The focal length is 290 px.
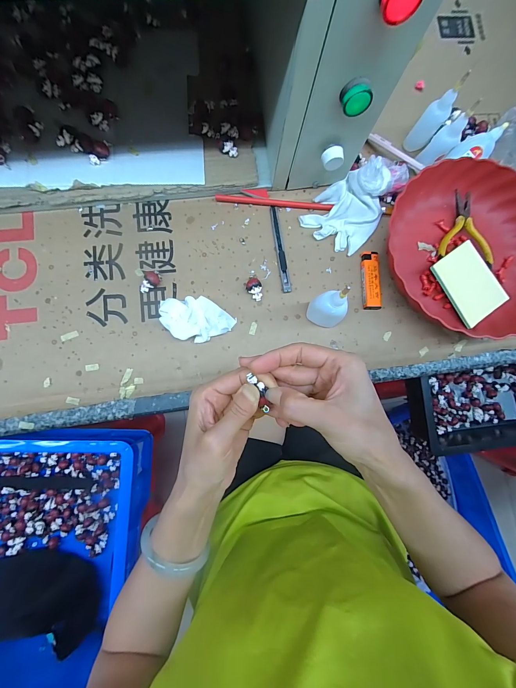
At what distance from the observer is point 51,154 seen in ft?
1.235

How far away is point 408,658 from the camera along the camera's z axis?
7.06 inches

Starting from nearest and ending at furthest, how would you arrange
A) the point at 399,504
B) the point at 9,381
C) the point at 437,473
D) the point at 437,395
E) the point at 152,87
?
the point at 399,504 < the point at 9,381 < the point at 152,87 < the point at 437,395 < the point at 437,473

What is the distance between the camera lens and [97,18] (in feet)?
1.302

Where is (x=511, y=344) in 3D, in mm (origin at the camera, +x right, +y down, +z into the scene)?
(369, 1, 421)

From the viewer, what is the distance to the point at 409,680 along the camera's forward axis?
0.170 m

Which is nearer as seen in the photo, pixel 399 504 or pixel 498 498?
pixel 399 504

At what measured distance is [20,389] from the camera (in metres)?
0.357

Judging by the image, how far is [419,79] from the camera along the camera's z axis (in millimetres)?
472

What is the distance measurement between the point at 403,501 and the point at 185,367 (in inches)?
10.71

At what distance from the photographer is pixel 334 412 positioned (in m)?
0.208

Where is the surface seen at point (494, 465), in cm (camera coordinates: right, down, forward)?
(96.6, 49.7, 117.9)

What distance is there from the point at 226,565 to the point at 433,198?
554 millimetres

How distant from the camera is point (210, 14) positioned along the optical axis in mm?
431

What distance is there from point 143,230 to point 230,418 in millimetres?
307

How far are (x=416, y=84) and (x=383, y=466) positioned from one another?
1.971 feet

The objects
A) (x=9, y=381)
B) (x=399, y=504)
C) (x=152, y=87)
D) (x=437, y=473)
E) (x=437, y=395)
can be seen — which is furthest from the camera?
(x=437, y=473)

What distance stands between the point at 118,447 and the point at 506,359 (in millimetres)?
607

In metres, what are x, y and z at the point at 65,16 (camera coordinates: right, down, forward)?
(-0.262, -0.445, 0.393)

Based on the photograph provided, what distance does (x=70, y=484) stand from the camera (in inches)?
22.58

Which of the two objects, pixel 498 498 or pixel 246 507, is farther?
pixel 498 498
